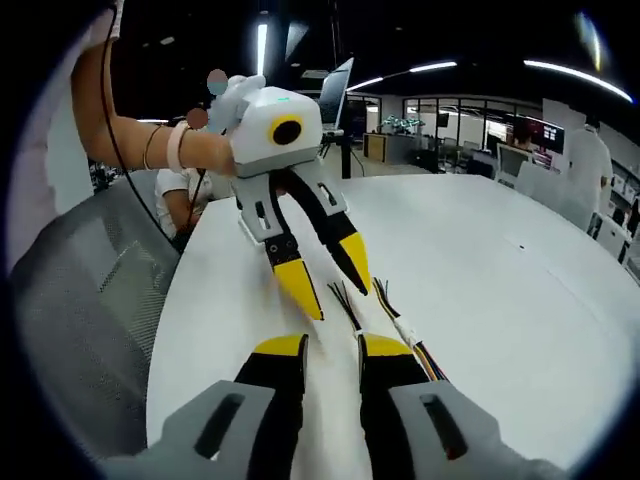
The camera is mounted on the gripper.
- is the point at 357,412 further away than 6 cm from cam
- yes
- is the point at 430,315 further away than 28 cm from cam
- no
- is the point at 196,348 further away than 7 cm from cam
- yes
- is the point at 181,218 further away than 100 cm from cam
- no
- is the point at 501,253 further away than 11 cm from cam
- yes
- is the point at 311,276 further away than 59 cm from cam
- no
